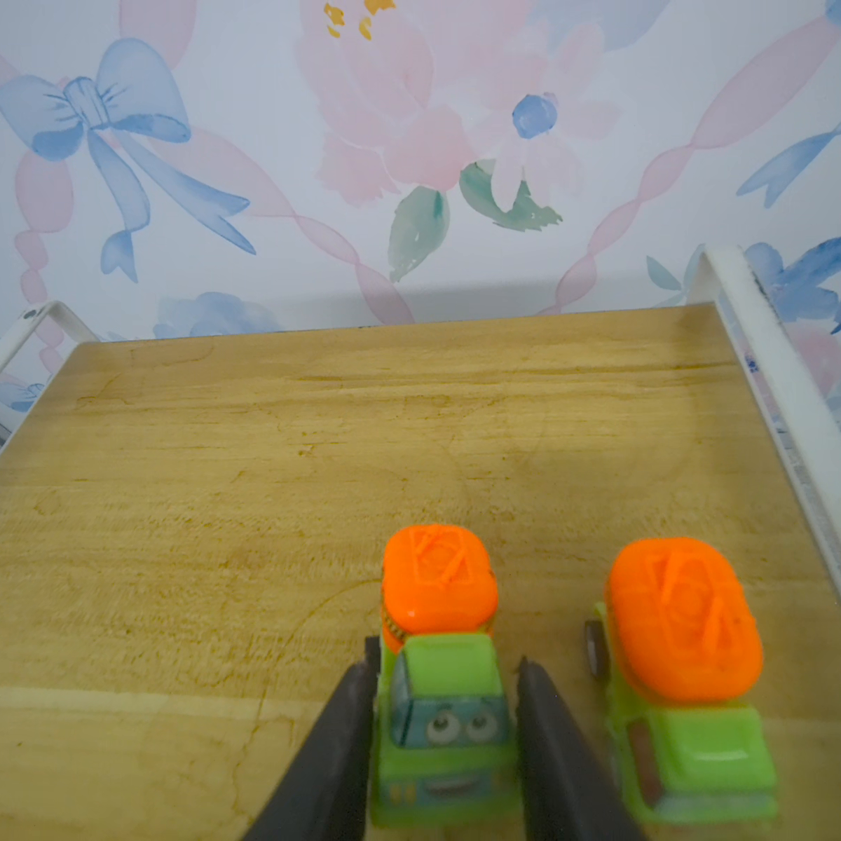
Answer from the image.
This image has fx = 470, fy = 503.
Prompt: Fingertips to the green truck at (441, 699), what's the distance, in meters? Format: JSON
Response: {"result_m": 0.016}

